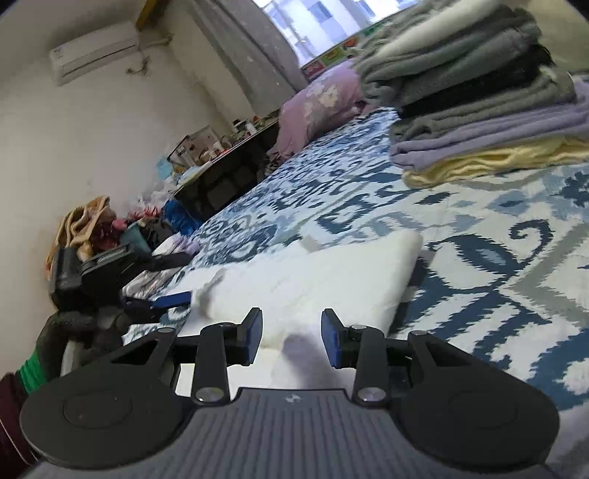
Query: Distance from camera to the spot at 145,123: does it exceed 4.2 meters?
Result: No
Query: Checking: how far is the spot at 289,133 from my camera right now?
Result: 1.32 meters
Query: ok so the spot at 88,325 and the spot at 333,40, which one is further away from the camera in this shot
Result: The spot at 333,40
Query: From the camera, how far is the spot at 114,344?
Result: 0.23 meters
